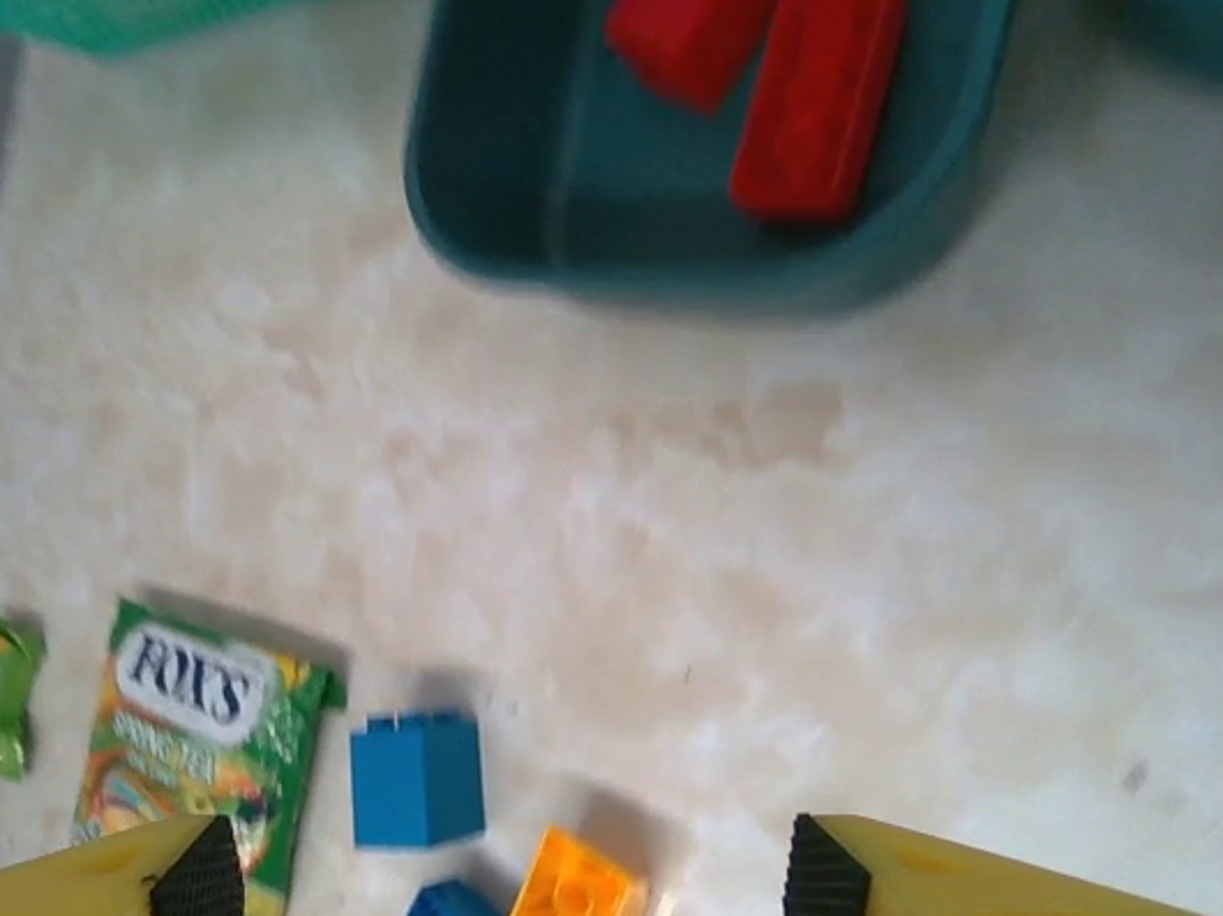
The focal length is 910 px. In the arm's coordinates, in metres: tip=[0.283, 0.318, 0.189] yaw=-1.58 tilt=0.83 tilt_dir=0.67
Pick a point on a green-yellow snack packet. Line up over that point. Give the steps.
Green-yellow snack packet: at (199, 737)
Spot straight below the gripper: (896, 736)
Error right in the picture ≈ -0.251 m
Error up in the picture ≈ -0.008 m
Picture right, in the arm's axes = (cos(yaw), sin(yaw)) = (cos(-1.58), sin(-1.58)) = (-0.009, -1.000)
Picture up, in the arm's axes = (-sin(yaw), cos(yaw)) = (1.000, -0.009)
Move = error right × picture right + error up × picture up = -0.251 × (-0.009, -1.000) + (-0.008) × (1.000, -0.009) = (-0.006, 0.251) m
Goal = tip + move = (0.283, 0.318) + (-0.006, 0.251) = (0.277, 0.569) m
Distance to move = √((-0.006)² + 0.251²) = 0.251 m
Lined up before moving (within 0.02 m)? 0.251 ≥ 0.02, so no
